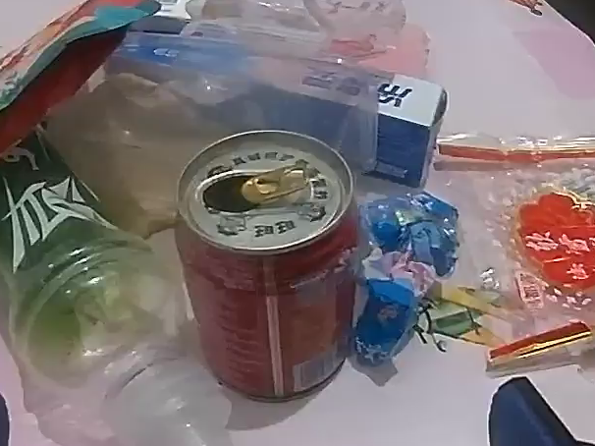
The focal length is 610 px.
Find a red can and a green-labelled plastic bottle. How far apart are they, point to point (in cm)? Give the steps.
Red can: pixel (273, 276), depth ≈ 17.5 cm
Green-labelled plastic bottle: pixel (72, 276), depth ≈ 20.2 cm
Gap in the image plane ≈ 6.8 cm
Depth gap = 20.2 - 17.5 = 2.7 cm
Total distance = √(gap in the image plane² + depth gap²) = √(6.8² + 2.7²) = 7.3 cm
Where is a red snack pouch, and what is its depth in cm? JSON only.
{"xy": [23, 89], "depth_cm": 21.4}
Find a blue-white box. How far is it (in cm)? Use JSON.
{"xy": [347, 99], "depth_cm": 28.3}
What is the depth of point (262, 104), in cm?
29.5
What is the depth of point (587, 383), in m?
0.217
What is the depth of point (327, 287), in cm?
18.5
